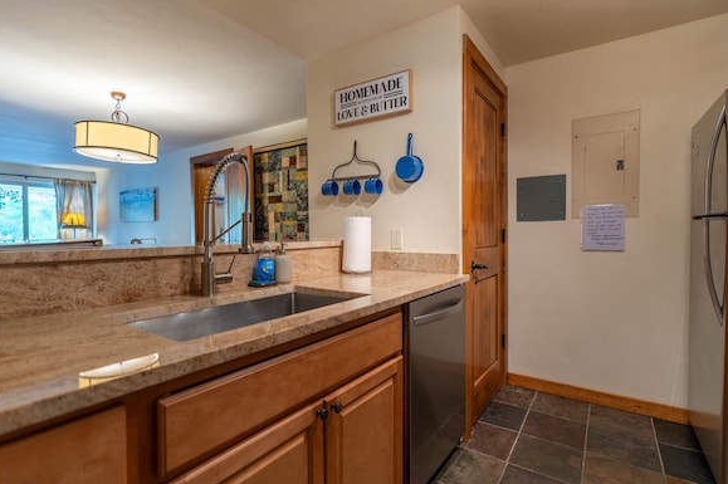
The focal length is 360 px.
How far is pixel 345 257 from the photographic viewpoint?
1.93 meters

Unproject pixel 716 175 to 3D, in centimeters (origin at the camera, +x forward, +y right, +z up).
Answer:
(157, 152, 29)

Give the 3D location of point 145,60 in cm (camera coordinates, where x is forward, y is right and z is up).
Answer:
(236, -146, 121)

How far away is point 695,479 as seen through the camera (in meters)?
1.59

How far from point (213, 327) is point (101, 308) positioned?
335 millimetres

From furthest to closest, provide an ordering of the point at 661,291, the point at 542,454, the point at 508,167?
the point at 508,167
the point at 661,291
the point at 542,454

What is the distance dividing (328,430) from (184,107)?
324 cm

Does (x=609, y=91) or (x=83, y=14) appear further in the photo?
(x=609, y=91)

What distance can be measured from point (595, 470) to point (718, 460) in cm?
45

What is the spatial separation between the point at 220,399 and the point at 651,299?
7.98ft

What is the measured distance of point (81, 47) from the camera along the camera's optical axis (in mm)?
2172

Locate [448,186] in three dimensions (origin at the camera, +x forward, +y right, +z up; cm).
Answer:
(185, 43, 29)

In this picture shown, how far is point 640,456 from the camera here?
1743mm

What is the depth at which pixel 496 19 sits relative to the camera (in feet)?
6.38

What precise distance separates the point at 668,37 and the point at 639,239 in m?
1.16

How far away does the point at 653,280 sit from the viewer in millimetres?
2127

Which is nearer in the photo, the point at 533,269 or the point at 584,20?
the point at 584,20

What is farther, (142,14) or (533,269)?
(533,269)

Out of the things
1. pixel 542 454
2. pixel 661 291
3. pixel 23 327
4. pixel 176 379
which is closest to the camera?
pixel 176 379

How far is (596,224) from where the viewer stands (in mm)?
2262

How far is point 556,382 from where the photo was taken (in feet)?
7.85

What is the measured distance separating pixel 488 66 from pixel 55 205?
6.82 m

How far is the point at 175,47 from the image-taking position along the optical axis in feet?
7.21
